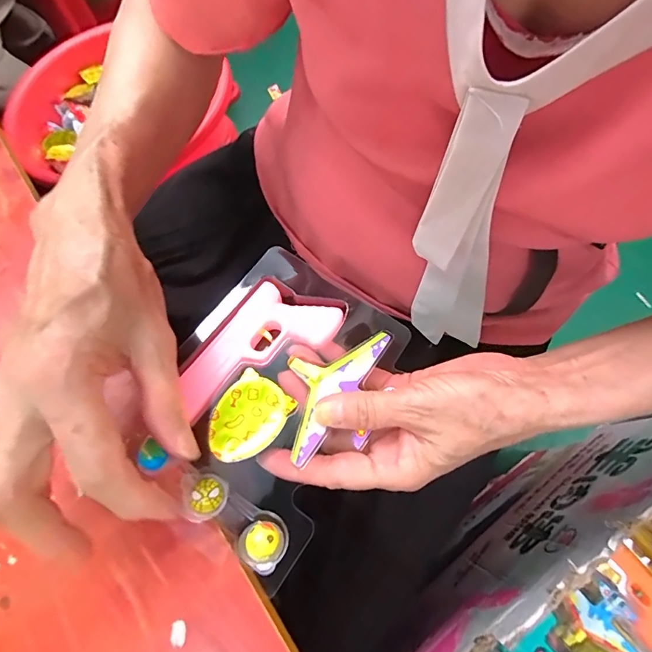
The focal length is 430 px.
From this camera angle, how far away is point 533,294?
1.057 ft

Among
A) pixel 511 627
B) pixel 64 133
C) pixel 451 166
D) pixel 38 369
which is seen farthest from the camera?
pixel 64 133

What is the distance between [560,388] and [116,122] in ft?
0.944

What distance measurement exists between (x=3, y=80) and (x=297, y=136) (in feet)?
2.971

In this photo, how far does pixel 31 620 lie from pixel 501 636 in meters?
0.318

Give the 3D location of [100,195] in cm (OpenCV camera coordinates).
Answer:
(-11.3, -6.5, 22.0)

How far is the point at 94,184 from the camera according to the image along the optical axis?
0.729 ft

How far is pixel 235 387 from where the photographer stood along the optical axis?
0.259 metres

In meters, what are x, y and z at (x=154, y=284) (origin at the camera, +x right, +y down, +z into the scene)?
(-0.087, -0.021, 0.222)

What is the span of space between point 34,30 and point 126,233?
1428mm

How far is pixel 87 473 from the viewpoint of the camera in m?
0.175

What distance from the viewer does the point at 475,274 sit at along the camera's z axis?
11.44 inches

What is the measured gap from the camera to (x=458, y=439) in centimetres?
22.2

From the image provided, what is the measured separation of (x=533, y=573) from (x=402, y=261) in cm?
31.2

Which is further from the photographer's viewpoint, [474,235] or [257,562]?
[474,235]

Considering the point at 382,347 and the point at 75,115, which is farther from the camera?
the point at 75,115

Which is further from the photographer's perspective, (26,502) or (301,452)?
(301,452)

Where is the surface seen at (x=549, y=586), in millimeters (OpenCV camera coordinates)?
(183, 212, 336)

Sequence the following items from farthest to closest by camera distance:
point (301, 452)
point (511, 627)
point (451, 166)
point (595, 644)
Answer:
1. point (595, 644)
2. point (511, 627)
3. point (301, 452)
4. point (451, 166)

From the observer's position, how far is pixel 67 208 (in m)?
0.217

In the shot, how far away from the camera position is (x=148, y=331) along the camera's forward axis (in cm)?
21.1

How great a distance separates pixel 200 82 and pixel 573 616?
1.878 ft

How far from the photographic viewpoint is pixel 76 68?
28.04 inches
